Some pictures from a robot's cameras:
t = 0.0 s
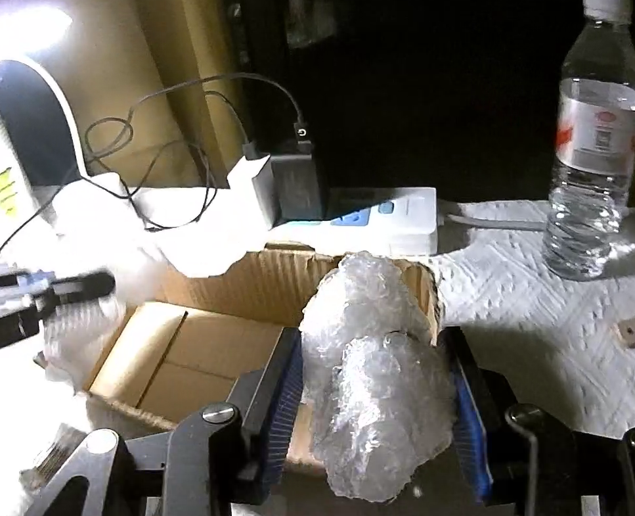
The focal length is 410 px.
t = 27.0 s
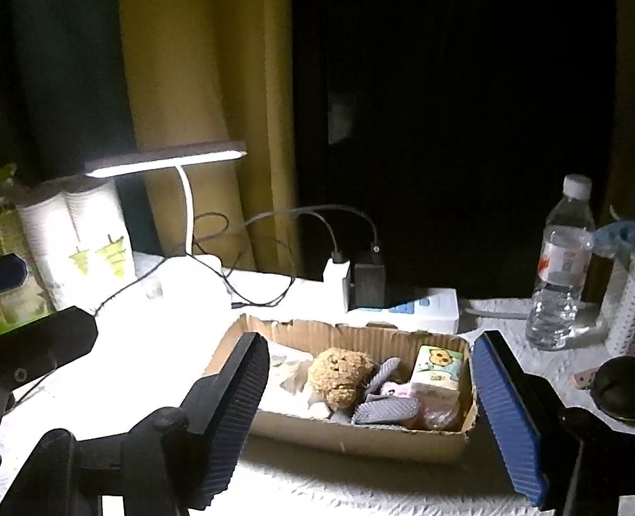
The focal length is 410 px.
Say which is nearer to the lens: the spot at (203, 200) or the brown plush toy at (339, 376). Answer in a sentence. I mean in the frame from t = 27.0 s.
Depth-wise, of the spot at (203, 200) and the brown plush toy at (339, 376), the nearer is the brown plush toy at (339, 376).

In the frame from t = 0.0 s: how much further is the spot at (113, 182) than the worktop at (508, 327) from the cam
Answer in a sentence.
Seen from the camera, the spot at (113, 182) lies further off than the worktop at (508, 327) by about 13.1 cm.

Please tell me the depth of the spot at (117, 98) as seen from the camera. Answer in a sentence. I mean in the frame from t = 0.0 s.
The z-distance from the camera to the spot at (117, 98) is 48.4 cm.

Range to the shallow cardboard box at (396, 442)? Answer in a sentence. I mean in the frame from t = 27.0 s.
Along the camera's viewing axis, the shallow cardboard box at (396, 442) is 32.2 cm out.

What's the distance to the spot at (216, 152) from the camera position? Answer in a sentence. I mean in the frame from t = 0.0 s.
The z-distance from the camera to the spot at (216, 152) is 59.7 cm.

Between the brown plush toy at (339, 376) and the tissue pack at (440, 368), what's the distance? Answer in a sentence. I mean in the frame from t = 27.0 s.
The 3D distance between the brown plush toy at (339, 376) and the tissue pack at (440, 368) comes to 9.8 cm.

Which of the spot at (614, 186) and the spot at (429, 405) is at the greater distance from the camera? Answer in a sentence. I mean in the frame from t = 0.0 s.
Comparing how far the spot at (614, 186) and the spot at (429, 405) are from the camera, the farther is the spot at (614, 186).

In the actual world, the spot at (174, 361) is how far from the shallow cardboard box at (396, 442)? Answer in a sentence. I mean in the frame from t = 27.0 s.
The spot at (174, 361) and the shallow cardboard box at (396, 442) are 30.1 cm apart.

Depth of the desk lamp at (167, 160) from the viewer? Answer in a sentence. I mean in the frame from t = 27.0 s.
The photo places the desk lamp at (167, 160) at a depth of 34.5 cm.

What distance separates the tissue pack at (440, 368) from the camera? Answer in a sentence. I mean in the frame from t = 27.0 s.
From where the picture was taken, the tissue pack at (440, 368) is about 36.1 cm away.

